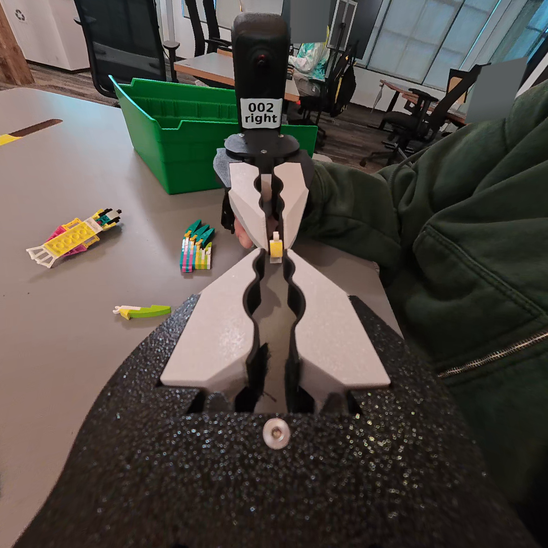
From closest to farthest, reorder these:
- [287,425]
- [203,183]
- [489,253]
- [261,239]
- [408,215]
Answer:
1. [287,425]
2. [261,239]
3. [489,253]
4. [408,215]
5. [203,183]

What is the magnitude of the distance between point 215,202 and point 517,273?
14.13 inches

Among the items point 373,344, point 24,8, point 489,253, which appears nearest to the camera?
point 373,344

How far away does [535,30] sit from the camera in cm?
399.6

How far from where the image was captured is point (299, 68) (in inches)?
93.64

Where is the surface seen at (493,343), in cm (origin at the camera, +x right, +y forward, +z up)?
(19.0, 19.9, -6.0)

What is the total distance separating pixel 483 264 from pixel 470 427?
0.146 meters

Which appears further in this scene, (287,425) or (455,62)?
(455,62)

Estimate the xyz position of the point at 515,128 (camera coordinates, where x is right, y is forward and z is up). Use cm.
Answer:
(23.9, 22.8, 14.4)

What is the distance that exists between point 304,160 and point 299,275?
151 mm

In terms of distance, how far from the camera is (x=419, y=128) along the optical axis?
2496 mm

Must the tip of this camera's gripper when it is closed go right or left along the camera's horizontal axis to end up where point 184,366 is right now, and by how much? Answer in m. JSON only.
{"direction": "left", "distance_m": 0.026}

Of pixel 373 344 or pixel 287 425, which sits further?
pixel 373 344

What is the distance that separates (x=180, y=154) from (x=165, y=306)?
0.216 m

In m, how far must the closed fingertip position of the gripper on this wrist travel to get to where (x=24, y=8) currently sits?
4.846

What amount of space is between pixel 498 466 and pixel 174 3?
7.683 metres

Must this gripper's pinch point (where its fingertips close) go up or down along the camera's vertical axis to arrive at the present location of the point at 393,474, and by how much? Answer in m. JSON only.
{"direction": "down", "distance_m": 0.054}

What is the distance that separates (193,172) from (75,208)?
156mm

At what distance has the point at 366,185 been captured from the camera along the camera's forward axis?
0.299 m

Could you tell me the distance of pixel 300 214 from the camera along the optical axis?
0.562 feet

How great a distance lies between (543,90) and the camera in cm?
21.6

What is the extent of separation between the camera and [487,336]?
20.4 centimetres

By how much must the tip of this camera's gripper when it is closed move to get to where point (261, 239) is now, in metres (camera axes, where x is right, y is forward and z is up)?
(-0.008, 0.003, 0.008)

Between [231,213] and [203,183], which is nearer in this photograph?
[231,213]

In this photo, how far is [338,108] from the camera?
2.911 meters

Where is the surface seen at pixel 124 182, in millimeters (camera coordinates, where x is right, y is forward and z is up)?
(-229, 352, 140)

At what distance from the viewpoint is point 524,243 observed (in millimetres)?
193
